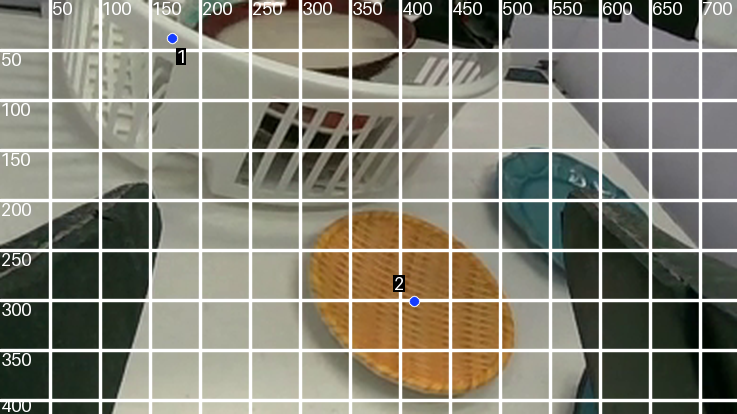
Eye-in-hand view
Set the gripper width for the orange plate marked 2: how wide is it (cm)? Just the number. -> 17.5
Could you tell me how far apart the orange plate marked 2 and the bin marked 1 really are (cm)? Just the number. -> 28.3
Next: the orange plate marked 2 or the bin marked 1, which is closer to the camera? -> bin
